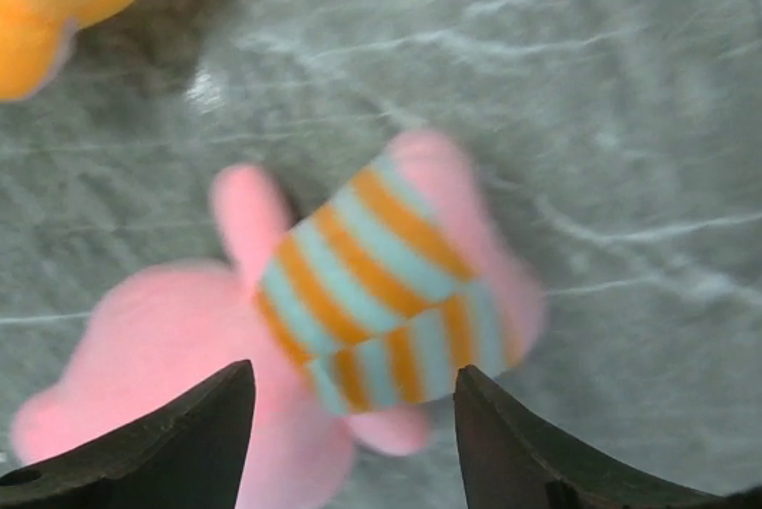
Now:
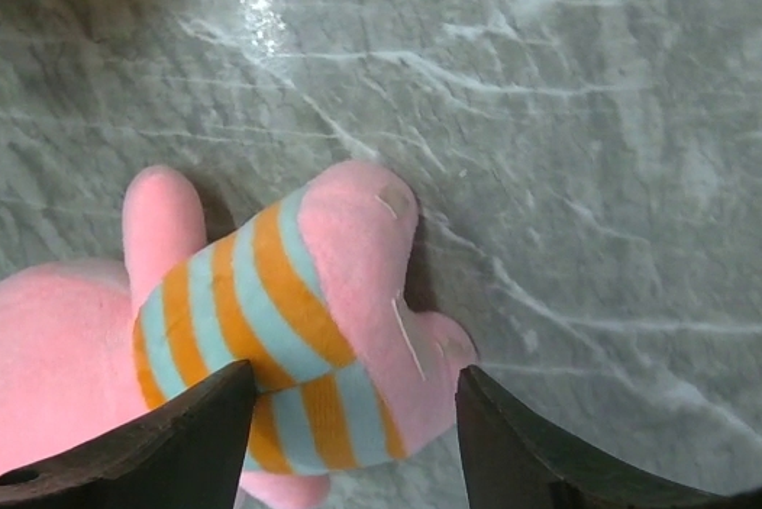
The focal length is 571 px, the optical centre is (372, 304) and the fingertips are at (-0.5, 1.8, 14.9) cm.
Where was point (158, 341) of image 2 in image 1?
[289, 302]
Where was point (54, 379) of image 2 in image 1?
[197, 357]
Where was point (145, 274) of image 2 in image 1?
[254, 253]
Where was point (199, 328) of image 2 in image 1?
[328, 281]
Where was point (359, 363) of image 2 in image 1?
[481, 278]
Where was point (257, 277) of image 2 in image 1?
[378, 225]
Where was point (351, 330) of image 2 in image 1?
[470, 251]
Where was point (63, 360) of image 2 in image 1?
[200, 339]
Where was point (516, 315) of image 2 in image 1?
[564, 243]
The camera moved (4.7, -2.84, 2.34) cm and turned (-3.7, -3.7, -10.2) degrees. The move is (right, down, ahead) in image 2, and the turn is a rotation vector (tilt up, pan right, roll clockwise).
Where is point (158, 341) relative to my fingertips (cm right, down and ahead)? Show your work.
Same point in image 1: (289, 302)
Lens distortion: small
Without the rotation = (289, 302) rotated by (3.7, 3.7, 10.2) degrees = (331, 254)
Shift in x = 331 - 158 = 173 px
Pixels from centre = 331 - 372 = -41 px
Depth = (focal length * move right - pixels from centre * move ahead) / shift = (571 * 4.7 - (-41) * 2.34) / 173 = (2683.7 - (-95.94)) / 173 = 2779.64 / 173 = 16.1 cm
Right of the camera = (x - centre x) * depth / focal length = (158 - 372) * 16.1 / 571 = -6.0 cm
Down from the camera = (y - centre y) * depth / focal length = (341 - 304) * 16.1 / 571 = 1.0 cm
From the fingertips = (right, down, depth) - fingertips = (-6.0, 1.0, 16.1) - (-0.5, 1.8, 14.9) = (-5.5, -0.8, 1.2) cm
Would closing now pinch that exact spot? no
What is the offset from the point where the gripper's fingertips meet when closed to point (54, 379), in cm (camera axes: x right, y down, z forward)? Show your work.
Same point in image 1: (197, 357)
Lens distortion: small
Without the rotation = (197, 357) rotated by (3.7, 3.7, 10.2) degrees = (234, 292)
Shift in x = 234 - 54 = 180 px
Pixels from centre = 234 - 372 = -138 px
Depth = (focal length * move right - pixels from centre * move ahead) / shift = (571 * 4.7 - (-138) * 2.34) / 180 = (2683.7 - (-322.92)) / 180 = 3006.62 / 180 = 16.7 cm
Right of the camera = (x - centre x) * depth / focal length = (54 - 372) * 16.7 / 571 = -9.3 cm
Down from the camera = (y - centre y) * depth / focal length = (379 - 304) * 16.7 / 571 = 2.2 cm
From the fingertips = (right, down, depth) - fingertips = (-9.3, 2.2, 16.7) - (-0.5, 1.8, 14.9) = (-8.8, 0.4, 1.8) cm
Would closing now pinch that exact spot? no
